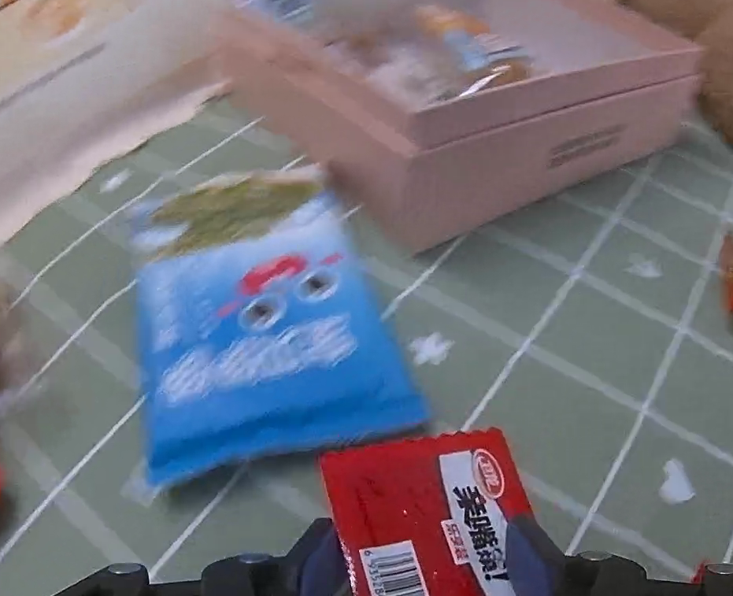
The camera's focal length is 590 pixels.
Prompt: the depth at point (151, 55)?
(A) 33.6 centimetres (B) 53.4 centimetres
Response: A

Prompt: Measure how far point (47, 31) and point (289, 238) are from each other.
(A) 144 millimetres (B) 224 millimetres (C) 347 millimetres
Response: B

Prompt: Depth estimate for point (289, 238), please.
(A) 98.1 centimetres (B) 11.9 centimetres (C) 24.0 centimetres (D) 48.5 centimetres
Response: C

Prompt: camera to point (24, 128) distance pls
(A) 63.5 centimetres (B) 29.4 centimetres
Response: B

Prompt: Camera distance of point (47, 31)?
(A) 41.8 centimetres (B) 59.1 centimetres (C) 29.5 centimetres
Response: C

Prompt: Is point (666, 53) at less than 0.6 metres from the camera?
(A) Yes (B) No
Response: A

